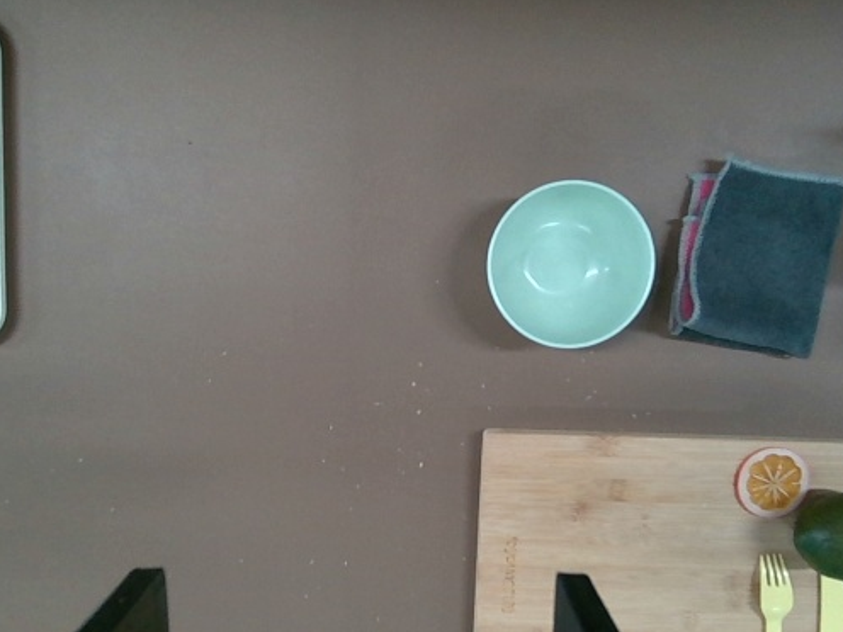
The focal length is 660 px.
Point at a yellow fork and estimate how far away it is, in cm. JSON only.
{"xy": [777, 600], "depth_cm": 52.9}
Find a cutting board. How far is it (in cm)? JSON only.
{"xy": [638, 512], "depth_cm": 53.3}
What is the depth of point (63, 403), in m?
0.552
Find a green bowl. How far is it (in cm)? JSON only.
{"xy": [570, 265], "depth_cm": 50.9}
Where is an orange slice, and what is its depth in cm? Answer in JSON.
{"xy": [774, 474], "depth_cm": 52.3}
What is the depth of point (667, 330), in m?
0.527
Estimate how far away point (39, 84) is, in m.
0.518
